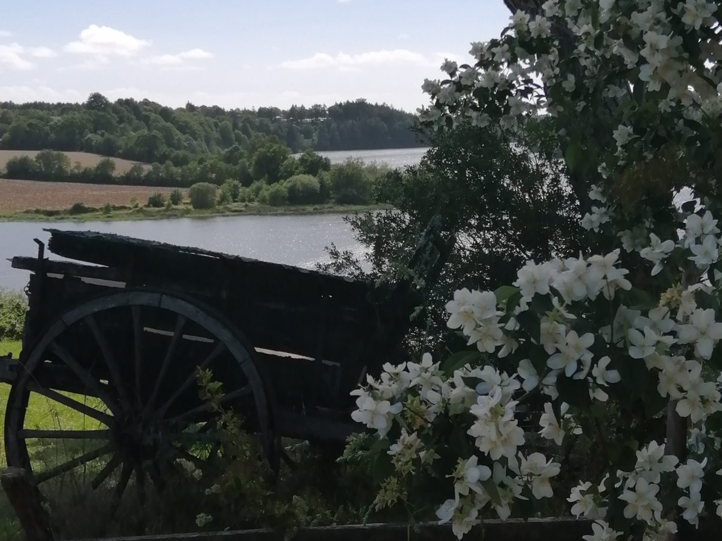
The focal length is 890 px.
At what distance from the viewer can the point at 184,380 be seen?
14.7 feet

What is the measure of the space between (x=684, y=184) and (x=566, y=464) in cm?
162

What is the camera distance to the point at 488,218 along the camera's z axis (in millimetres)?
5087

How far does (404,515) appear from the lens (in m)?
2.78

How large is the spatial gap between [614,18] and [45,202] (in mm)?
20518

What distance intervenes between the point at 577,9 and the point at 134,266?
2.64 meters

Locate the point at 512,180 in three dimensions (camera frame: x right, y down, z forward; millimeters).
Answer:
(874, -520, 5155)

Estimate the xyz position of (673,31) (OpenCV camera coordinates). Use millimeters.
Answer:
(708, -544, 2025)

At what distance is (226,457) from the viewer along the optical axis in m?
3.63

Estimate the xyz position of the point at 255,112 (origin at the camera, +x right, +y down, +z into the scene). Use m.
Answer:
(-2.26, -3.39, 19.05)

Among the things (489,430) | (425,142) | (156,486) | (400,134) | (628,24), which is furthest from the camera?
(400,134)

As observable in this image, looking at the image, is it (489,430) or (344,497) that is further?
(344,497)

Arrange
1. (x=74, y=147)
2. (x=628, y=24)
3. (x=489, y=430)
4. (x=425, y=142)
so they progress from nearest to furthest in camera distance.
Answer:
(x=489, y=430)
(x=628, y=24)
(x=425, y=142)
(x=74, y=147)

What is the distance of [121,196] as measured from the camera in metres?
20.7

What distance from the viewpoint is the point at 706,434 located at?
220 centimetres

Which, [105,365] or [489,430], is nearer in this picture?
[489,430]

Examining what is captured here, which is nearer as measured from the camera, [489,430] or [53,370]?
[489,430]

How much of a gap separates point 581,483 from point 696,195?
2.65 ft

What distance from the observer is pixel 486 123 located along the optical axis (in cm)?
337

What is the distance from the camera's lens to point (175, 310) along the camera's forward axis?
14.0ft

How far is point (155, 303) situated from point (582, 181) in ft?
7.32

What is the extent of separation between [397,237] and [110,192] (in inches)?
643

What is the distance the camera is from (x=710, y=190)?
2255 mm
